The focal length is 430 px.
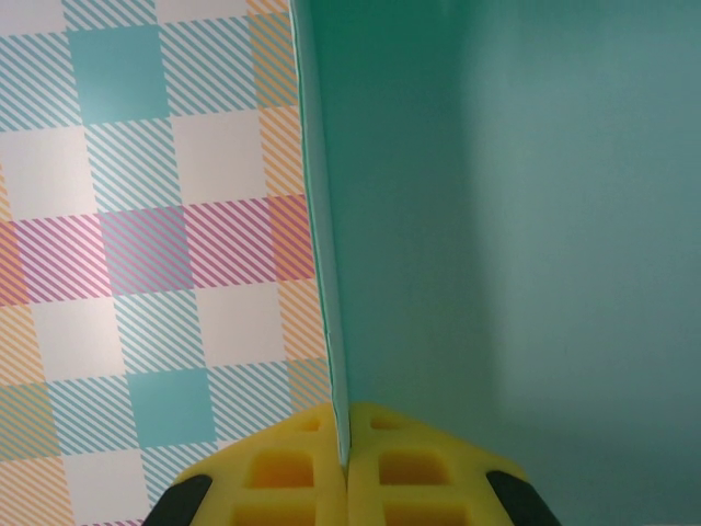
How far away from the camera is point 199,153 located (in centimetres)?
43.4

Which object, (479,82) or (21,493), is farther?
(21,493)

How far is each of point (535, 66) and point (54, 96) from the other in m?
0.48

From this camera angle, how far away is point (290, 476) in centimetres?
7.3

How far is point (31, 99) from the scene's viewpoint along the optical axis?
0.43 meters

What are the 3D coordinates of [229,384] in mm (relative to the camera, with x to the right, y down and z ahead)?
(-126, 131, 472)

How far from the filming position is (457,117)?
0.373ft

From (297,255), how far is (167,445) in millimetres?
264

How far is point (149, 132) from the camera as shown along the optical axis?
1.414ft

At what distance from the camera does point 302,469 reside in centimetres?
7.2

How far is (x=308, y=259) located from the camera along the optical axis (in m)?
0.45

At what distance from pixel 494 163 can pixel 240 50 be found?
15.10 inches

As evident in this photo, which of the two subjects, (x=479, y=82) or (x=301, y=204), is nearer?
(x=479, y=82)

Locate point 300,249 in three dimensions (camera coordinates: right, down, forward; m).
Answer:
(-0.045, -0.016, 0.449)

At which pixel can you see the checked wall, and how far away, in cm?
(142, 242), 44.8 cm

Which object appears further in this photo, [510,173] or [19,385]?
[19,385]

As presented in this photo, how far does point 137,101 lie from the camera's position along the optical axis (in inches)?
16.79

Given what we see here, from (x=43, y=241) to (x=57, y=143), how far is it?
4.08 inches
